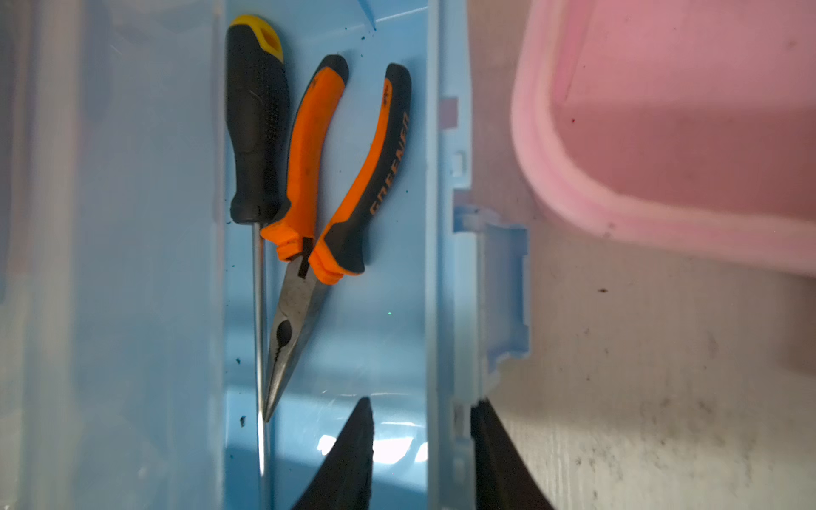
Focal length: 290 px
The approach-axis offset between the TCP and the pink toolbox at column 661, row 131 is 2.2 in.
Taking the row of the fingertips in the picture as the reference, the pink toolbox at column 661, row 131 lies above it.
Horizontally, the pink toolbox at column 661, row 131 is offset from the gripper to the right.
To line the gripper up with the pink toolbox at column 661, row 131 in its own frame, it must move 3.1 in up.
